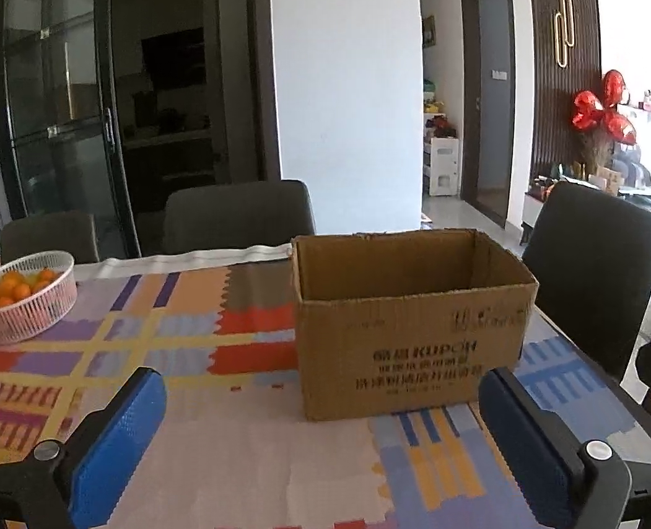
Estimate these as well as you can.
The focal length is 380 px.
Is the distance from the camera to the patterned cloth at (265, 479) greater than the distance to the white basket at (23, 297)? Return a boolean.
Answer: False
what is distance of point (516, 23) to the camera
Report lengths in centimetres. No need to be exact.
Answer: 215 centimetres.
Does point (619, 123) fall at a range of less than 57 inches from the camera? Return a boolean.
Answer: False
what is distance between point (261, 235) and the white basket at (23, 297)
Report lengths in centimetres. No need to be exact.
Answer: 57 centimetres.
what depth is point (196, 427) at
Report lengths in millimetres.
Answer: 376 millimetres.
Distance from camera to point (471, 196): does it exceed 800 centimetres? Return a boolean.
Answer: False
